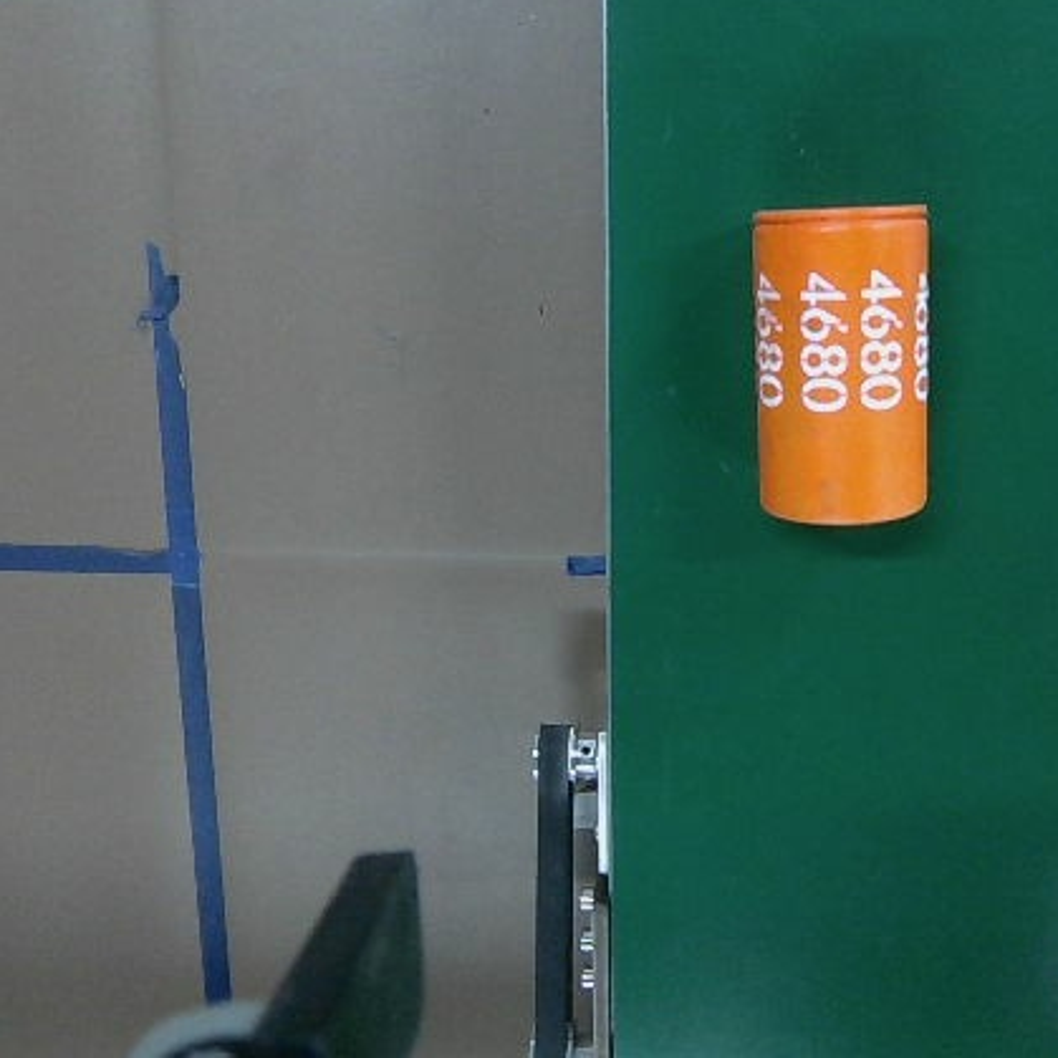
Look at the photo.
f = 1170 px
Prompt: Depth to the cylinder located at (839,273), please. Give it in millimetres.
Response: 293

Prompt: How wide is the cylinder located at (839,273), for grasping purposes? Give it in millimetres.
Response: 45

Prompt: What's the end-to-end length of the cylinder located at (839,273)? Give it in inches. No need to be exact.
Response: 3

